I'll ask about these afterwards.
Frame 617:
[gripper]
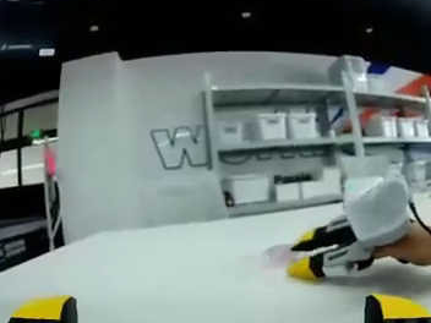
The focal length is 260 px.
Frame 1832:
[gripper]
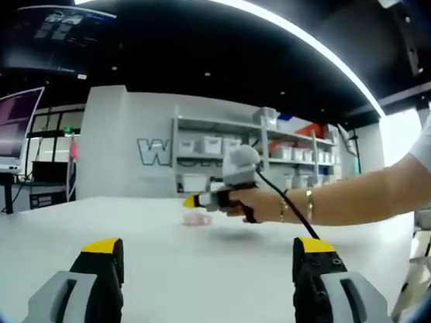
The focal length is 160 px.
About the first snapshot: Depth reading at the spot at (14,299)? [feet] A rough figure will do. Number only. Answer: 1
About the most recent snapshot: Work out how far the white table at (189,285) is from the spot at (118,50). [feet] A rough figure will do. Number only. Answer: 10
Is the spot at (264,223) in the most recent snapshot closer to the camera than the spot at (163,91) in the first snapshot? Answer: yes
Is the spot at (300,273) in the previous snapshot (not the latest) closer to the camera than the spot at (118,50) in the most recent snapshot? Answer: yes
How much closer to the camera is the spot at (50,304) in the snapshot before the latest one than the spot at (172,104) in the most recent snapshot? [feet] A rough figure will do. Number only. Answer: 9
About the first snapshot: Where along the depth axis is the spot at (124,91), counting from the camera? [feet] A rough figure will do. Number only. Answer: 9
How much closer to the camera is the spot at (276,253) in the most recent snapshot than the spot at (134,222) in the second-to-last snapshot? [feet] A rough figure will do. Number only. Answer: 8
